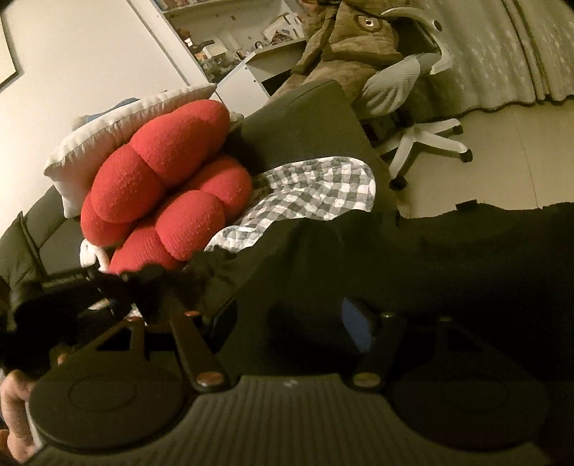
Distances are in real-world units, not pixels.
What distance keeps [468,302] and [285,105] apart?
379mm

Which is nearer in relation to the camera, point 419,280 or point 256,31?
point 419,280

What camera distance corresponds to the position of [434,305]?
0.119 m

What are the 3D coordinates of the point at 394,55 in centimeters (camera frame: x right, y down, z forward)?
(34.7, -60.1, 68.0)

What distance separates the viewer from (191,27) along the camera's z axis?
3.171 feet

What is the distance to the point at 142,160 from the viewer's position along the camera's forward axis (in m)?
0.330

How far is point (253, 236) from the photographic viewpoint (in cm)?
33.9

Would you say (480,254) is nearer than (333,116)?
Yes

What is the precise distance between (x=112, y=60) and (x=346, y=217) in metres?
1.240

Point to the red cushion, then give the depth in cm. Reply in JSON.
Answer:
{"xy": [161, 186], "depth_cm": 36.8}

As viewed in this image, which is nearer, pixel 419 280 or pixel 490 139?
pixel 419 280

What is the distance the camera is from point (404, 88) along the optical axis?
0.702m

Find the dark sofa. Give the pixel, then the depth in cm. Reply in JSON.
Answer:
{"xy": [305, 108], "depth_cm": 39.4}

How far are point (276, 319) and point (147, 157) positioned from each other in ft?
1.002

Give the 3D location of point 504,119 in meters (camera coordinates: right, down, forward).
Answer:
(1.048, -0.579, 0.885)

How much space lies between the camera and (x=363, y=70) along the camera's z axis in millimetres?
680

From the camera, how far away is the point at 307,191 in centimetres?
39.6

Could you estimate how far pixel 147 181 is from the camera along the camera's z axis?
34.3 centimetres

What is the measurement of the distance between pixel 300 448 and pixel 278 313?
13.5 cm
